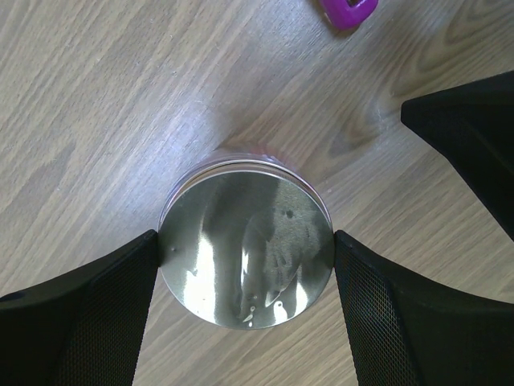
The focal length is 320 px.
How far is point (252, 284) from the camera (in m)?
0.14
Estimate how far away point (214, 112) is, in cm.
19.6
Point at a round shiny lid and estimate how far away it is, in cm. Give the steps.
Pixel: (246, 236)
Edges: (160, 246), (333, 246)
Size in pixels = 333 - 160 = 173 px
Physical size ≈ 7.7 cm
Depth = focal length · physical size / size in pixels = 320 · 7.7 / 173 = 14.2 cm
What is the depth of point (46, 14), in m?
0.18
